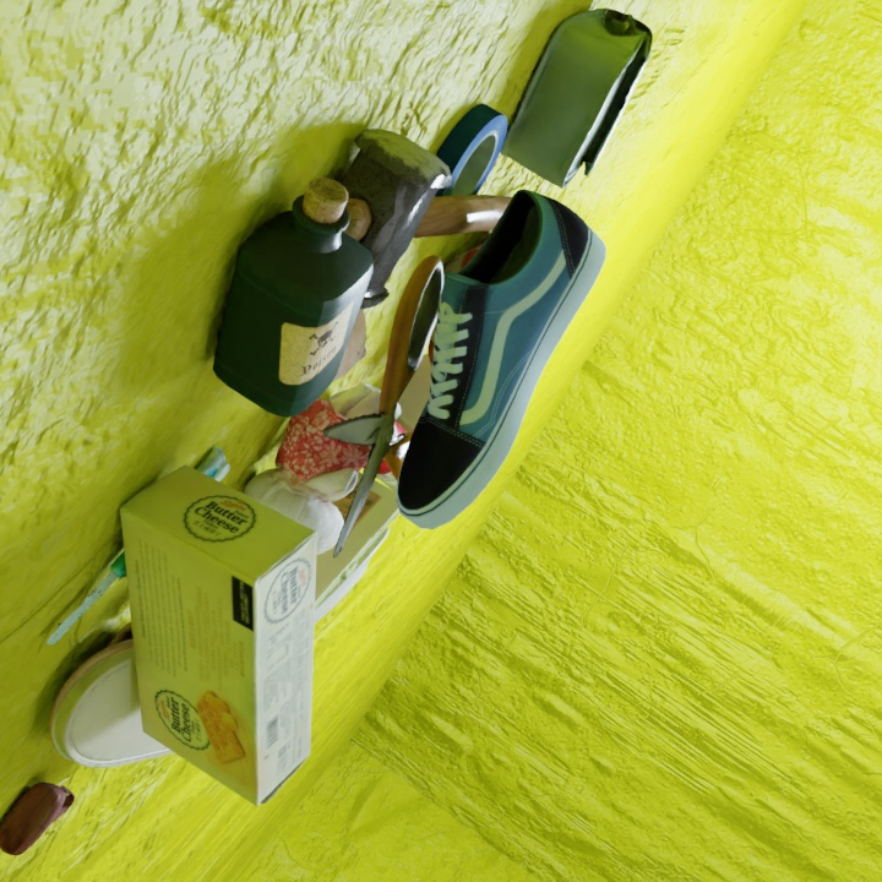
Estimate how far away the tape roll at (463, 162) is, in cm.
81.2
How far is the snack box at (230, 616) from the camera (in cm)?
70.3
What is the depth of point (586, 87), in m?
0.869
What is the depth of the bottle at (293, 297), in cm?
59.3
